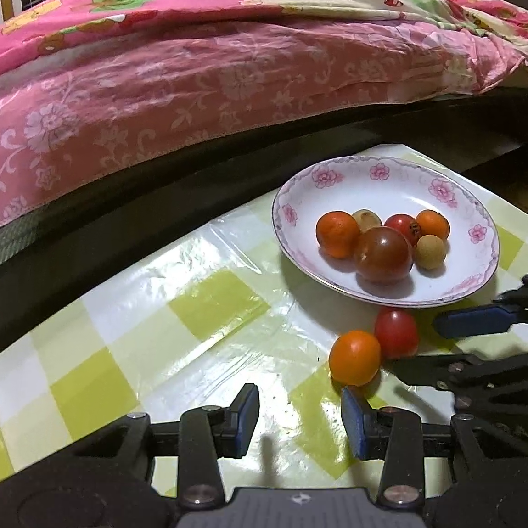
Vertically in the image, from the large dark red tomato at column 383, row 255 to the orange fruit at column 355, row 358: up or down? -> down
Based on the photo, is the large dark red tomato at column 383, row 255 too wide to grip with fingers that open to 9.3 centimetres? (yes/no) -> No.
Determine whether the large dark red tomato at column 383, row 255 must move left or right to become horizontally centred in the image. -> left
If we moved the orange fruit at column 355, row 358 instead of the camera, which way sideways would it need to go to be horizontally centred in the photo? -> left
